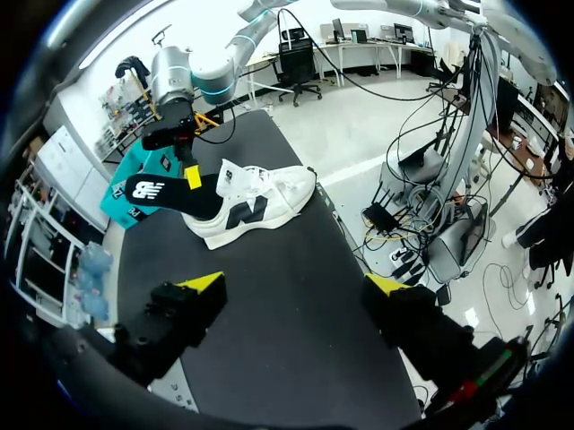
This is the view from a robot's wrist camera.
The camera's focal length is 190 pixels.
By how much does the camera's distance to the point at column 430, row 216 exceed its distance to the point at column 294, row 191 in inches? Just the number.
20.0
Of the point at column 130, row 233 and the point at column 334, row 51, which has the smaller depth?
point at column 130, row 233
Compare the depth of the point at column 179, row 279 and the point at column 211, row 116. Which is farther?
point at column 211, row 116
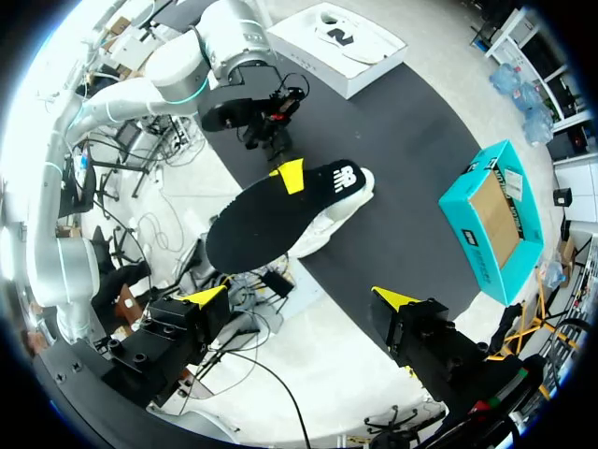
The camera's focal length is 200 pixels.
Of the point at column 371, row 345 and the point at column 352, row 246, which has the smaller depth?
point at column 352, row 246
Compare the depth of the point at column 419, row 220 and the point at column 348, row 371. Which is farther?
point at column 348, row 371
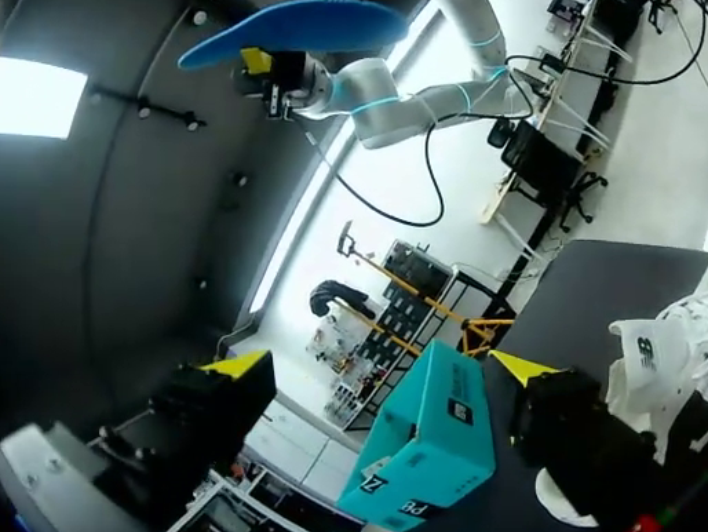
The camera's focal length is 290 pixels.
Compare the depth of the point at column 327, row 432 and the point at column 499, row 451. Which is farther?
point at column 327, row 432
